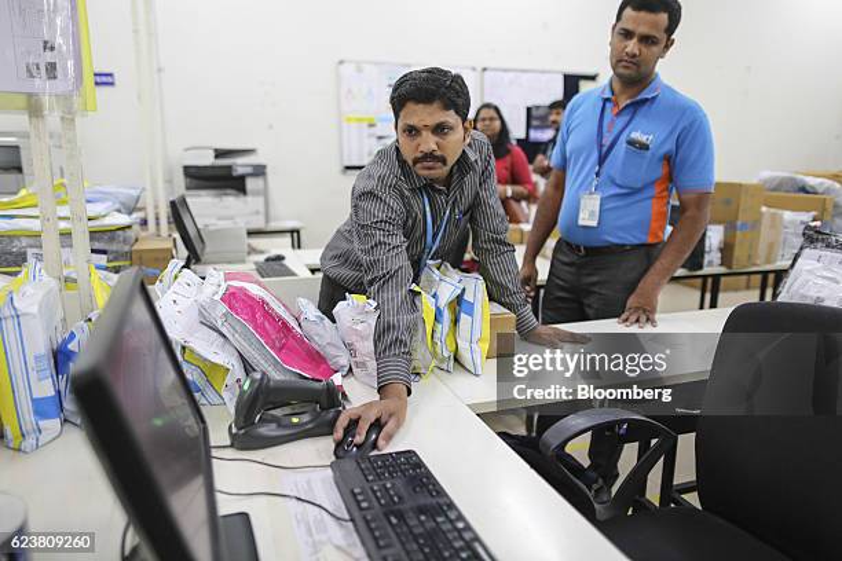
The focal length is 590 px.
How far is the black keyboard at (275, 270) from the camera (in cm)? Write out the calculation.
Opposite edges: (255, 270), (292, 269)
Actual size ≈ 17.6 cm
Size in pixels = √((292 − 255)² + (270 − 269)²) = 37 px
Distance = focal length × actual size ÷ size in pixels = 590 × 17.6 ÷ 37 = 280.6 cm
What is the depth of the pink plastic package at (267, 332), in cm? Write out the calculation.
Opposite edges: (210, 272), (327, 380)
Actual size ≈ 36.4 cm
Size in pixels = √((327 − 210)² + (380 − 272)²) = 159 px
Distance = focal length × actual size ÷ size in pixels = 590 × 36.4 ÷ 159 = 135.1 cm
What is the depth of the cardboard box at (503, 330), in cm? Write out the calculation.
Opposite edges: (495, 303), (493, 358)
Actual size ≈ 15.7 cm
Size in pixels = √((495 − 493)² + (358 − 303)²) = 55 px
Distance = focal length × actual size ÷ size in pixels = 590 × 15.7 ÷ 55 = 168.4 cm
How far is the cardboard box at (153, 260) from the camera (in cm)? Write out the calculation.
Opposite edges: (152, 235), (152, 284)
Actual size ≈ 21.0 cm
Size in pixels = 284 − 235 = 49 px
Distance = focal length × actual size ÷ size in pixels = 590 × 21.0 ÷ 49 = 252.9 cm
